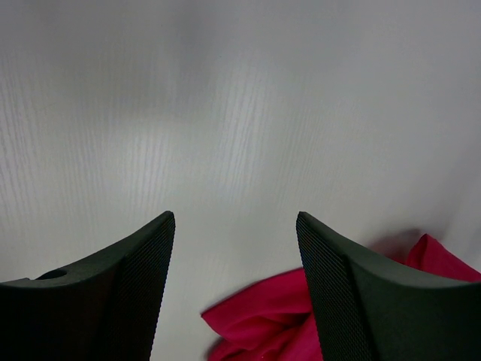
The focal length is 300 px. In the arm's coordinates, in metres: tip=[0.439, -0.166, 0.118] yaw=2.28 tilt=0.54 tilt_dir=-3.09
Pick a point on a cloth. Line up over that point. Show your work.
Cloth: pixel (264, 323)
Where the gripper would land: (190, 151)
Offset right in the image ≈ 0.071 m
Offset up in the image ≈ -0.223 m
Image right, in the arm's axes = (cos(yaw), sin(yaw)) = (cos(2.28), sin(2.28)) = (-0.651, 0.759)
Image up, in the arm's axes = (-sin(yaw), cos(yaw)) = (-0.759, -0.651)
Move = offset right × image right + offset up × image up = 0.071 × (-0.651, 0.759) + (-0.223) × (-0.759, -0.651) = (0.123, 0.199) m
Target = tip + move = (0.439, -0.166) + (0.123, 0.199) = (0.562, 0.033) m
Length of the move = √(0.123² + 0.199²) = 0.234 m
Lined up before the move (within 0.02 m)? 0.234 ≥ 0.02, so no
